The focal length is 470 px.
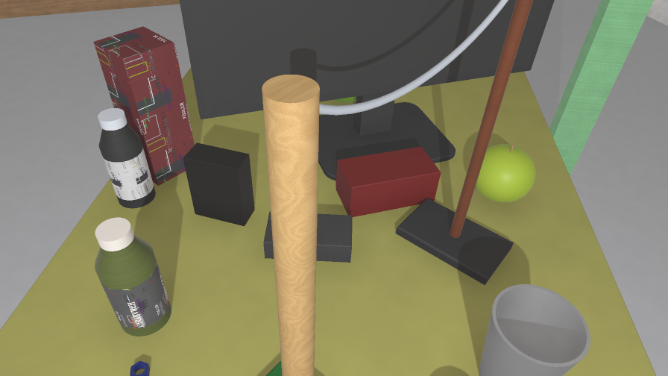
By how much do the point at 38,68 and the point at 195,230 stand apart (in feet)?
7.814

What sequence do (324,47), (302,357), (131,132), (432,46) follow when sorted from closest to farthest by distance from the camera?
(302,357), (131,132), (324,47), (432,46)

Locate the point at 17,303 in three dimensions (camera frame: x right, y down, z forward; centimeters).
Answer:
(-92.8, 33.8, 137.9)

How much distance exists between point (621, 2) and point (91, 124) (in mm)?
2031

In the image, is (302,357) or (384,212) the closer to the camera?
(302,357)

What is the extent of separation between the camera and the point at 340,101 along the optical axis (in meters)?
0.839

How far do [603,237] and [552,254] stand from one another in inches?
50.08

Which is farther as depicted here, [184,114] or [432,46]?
[432,46]

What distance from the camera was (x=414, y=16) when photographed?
0.649 m

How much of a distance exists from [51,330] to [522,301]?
480mm

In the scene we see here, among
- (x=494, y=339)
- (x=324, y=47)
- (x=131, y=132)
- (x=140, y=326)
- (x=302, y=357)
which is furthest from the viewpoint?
(x=324, y=47)

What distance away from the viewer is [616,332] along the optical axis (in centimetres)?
51.8

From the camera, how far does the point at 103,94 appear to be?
2.275m

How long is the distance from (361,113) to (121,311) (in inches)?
17.44

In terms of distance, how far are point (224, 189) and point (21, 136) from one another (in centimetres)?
185.6

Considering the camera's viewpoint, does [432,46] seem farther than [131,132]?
Yes

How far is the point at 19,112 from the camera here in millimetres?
2132

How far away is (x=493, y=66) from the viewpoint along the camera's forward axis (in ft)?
2.472

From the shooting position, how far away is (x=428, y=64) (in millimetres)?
709

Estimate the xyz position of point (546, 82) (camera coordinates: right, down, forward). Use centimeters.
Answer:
(114.8, -56.9, 253.8)

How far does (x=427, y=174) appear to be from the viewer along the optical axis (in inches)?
24.69

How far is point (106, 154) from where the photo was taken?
0.577 metres

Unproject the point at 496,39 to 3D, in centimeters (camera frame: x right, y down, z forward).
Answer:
(24.9, -22.8, 72.1)
